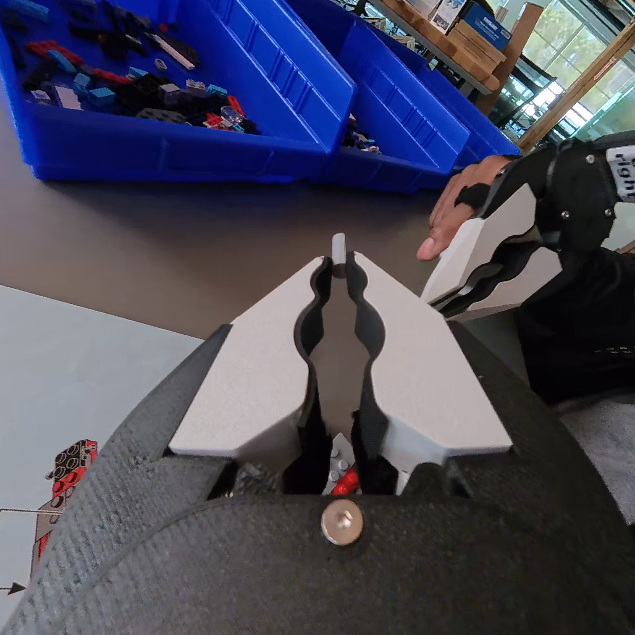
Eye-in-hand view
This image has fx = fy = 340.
[request] Compare the depth of the small grey peg @ (338,248) and the point at (607,408); which is closer to the camera?
1. the small grey peg @ (338,248)
2. the point at (607,408)
[reply] 1. the small grey peg @ (338,248)
[request] Find the distance between the point at (235,299) and the camera.
1. 21.9 centimeters
2. 13.6 centimeters
3. 35.4 centimeters
[reply] 1. 21.9 centimeters
[request] Estimate the distance between the camera and the point at (209,292).
1. 13.3 centimeters
2. 21.4 centimeters
[reply] 2. 21.4 centimeters
[request] Check whether the point at (613,408) lies at a greater depth than the point at (577,202).
1. No
2. Yes
[reply] 2. Yes
